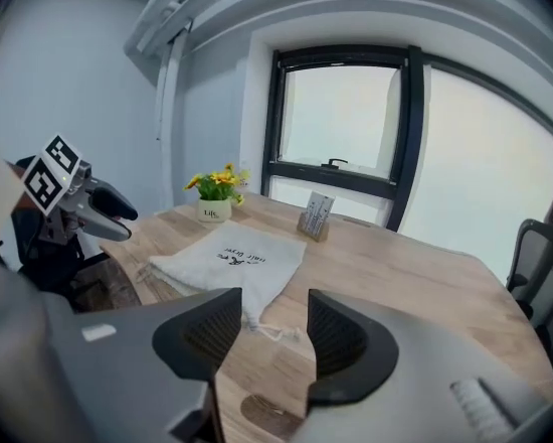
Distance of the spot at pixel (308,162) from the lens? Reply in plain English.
Roughly 101.7 cm from the viewpoint.
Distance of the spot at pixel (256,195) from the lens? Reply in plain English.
Roughly 86.3 cm from the viewpoint.
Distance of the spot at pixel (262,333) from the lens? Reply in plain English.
Roughly 18.9 cm from the viewpoint.
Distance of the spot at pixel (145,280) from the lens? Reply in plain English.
Roughly 22.8 cm from the viewpoint.
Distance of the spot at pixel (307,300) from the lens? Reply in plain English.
Roughly 25.3 cm from the viewpoint.
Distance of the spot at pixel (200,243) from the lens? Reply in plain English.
Roughly 35.9 cm from the viewpoint.
